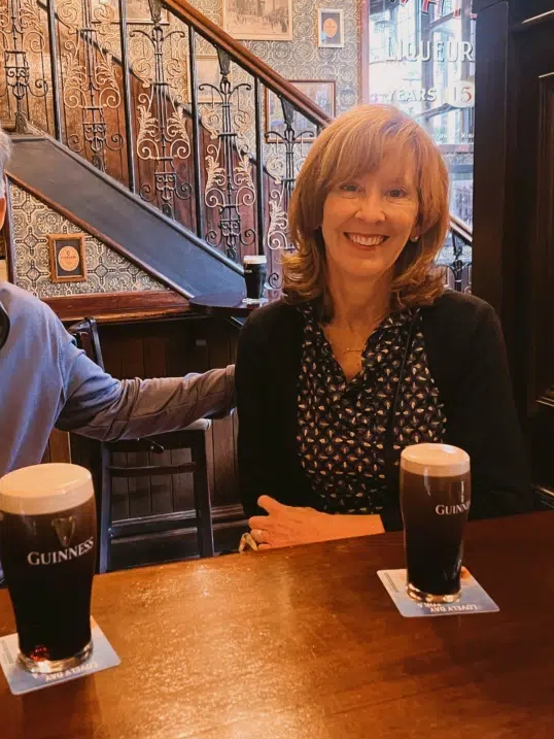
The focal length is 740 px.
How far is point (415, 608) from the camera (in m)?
0.877
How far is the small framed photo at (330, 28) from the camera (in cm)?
645.7
